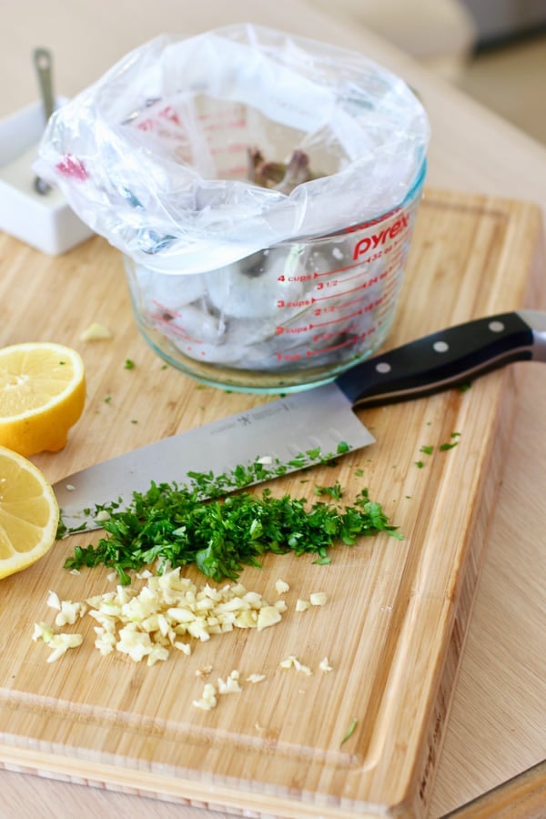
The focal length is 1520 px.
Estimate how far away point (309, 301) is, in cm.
76.6
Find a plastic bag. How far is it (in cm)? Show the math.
Position in the image: (207, 139)
Edges: (35, 166), (428, 123)
Apparent span = √((428 − 35)² + (166 − 123)²) = 395 px
True span ≈ 21.0 cm
Depth = focal length × true span ÷ apparent span = 1520 × 21.0 ÷ 395 = 80.8 cm
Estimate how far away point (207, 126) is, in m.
0.861
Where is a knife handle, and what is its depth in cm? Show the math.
Position in the image: (439, 360)
Edges: (343, 391), (532, 331)
Apparent span = √((532 − 343)² + (391 − 331)²) = 198 px
True span ≈ 10.4 cm
Depth = focal length × true span ÷ apparent span = 1520 × 10.4 ÷ 198 = 79.8 cm
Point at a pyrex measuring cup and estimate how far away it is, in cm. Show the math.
Position in the image: (280, 305)
Edges: (149, 343), (403, 269)
Apparent span = √((403 − 149)² + (343 − 269)²) = 265 px
True span ≈ 13.6 cm
Depth = focal length × true span ÷ apparent span = 1520 × 13.6 ÷ 265 = 78.0 cm
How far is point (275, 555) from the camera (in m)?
0.729
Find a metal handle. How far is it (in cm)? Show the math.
Position in the image: (45, 78)
Edges: (41, 48), (46, 121)
Apparent span = √((46 − 41)² + (121 − 48)²) = 73 px
True span ≈ 4.4 cm
Depth = focal length × true span ÷ apparent span = 1520 × 4.4 ÷ 73 = 91.6 cm
